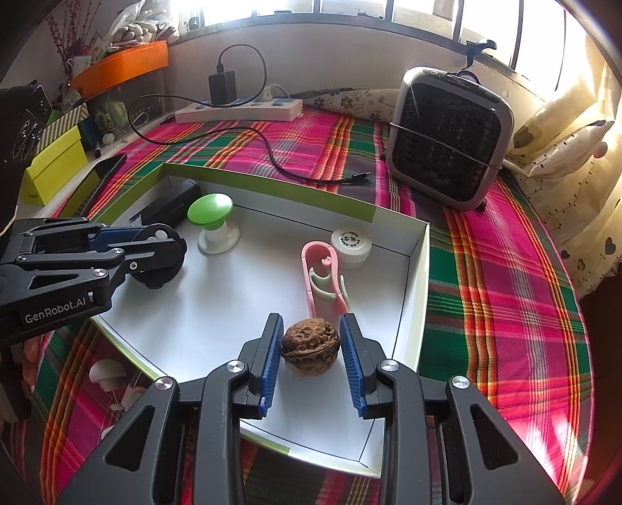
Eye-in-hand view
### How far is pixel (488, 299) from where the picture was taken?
14.9 cm

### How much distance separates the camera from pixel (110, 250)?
9.5 cm

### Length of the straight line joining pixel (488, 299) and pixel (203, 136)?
41.7 cm

